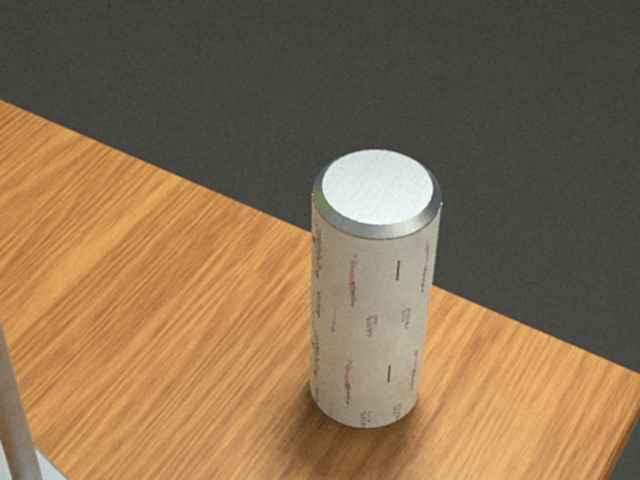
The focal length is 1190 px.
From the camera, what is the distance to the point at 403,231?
1.550 feet

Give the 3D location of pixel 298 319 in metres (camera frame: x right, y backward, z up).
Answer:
(-0.011, -0.613, -0.041)

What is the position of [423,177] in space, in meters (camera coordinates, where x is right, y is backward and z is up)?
(0.043, -0.491, 0.026)

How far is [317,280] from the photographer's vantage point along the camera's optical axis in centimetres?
51.0

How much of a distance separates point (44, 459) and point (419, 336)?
0.177 metres

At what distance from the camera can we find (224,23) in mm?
2010

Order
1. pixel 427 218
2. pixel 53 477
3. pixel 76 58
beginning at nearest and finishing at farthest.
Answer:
pixel 427 218 → pixel 53 477 → pixel 76 58

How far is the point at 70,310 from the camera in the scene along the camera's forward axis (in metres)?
0.615

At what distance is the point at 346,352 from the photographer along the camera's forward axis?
524 millimetres

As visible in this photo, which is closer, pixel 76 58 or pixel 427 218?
pixel 427 218

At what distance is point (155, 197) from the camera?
677 millimetres

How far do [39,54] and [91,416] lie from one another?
1468mm

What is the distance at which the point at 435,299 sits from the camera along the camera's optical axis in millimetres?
624

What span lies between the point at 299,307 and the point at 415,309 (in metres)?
0.119

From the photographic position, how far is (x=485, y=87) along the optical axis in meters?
1.895

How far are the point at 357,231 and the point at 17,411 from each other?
15.6cm

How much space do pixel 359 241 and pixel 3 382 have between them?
5.92 inches

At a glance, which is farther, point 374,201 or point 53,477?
point 53,477

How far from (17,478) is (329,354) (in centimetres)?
14.5

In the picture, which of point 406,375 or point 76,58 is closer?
point 406,375

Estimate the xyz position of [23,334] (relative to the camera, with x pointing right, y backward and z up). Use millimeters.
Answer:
(-150, -603, -48)

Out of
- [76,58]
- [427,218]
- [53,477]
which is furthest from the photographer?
[76,58]

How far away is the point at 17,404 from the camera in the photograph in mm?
481
